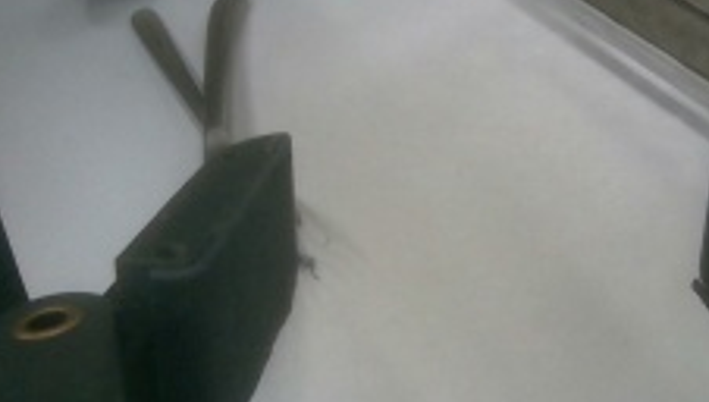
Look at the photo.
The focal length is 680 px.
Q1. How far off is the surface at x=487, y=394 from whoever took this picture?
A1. About 21.4 centimeters

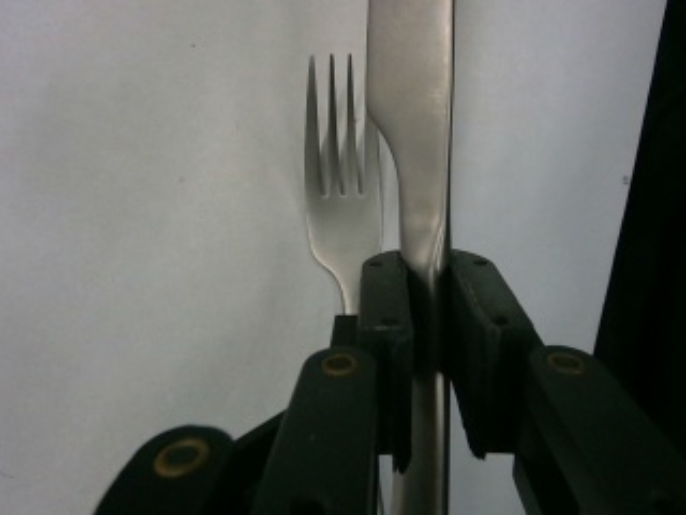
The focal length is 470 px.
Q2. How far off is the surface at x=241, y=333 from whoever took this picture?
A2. About 14.3 centimeters

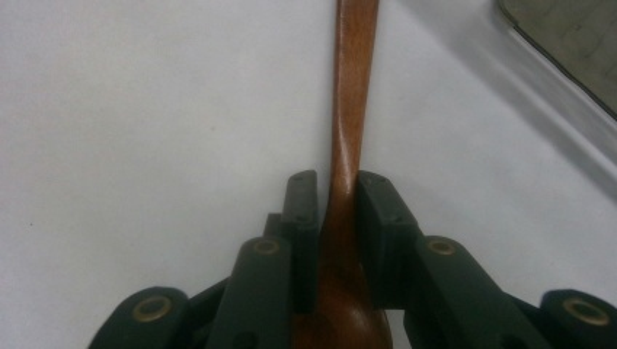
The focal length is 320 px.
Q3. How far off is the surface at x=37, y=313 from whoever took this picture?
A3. About 10.9 centimeters

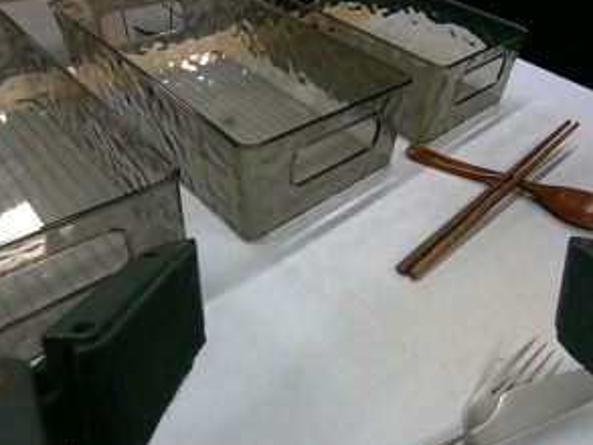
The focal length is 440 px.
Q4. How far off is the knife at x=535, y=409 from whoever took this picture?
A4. About 20.0 centimeters

